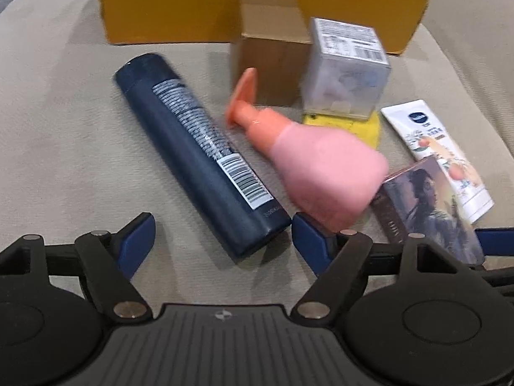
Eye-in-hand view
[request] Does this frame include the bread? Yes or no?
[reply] No
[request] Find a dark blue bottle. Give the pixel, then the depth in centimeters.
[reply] column 196, row 154, 15.0 centimetres
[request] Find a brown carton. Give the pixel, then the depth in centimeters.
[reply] column 272, row 53, 17.6 centimetres
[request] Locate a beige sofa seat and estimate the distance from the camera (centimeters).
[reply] column 33, row 137, 18.3 centimetres
